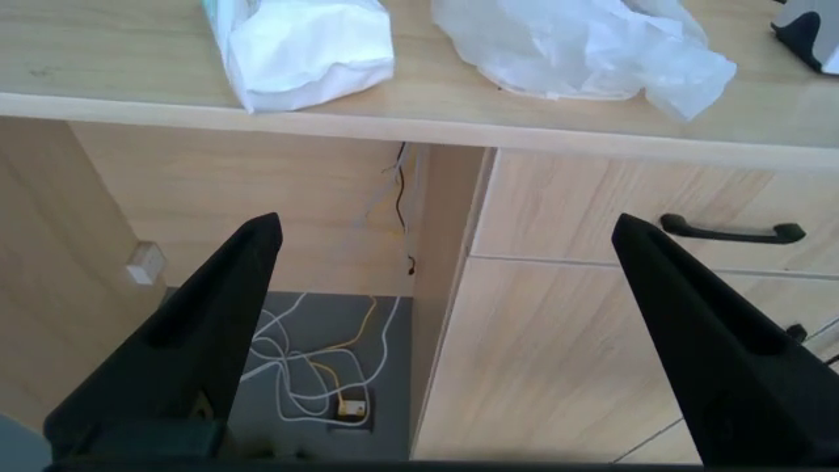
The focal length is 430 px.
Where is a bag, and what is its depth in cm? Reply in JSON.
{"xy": [595, 50], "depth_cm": 27.1}
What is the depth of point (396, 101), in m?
0.33
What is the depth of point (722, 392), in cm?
8.6
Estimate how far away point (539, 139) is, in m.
0.33
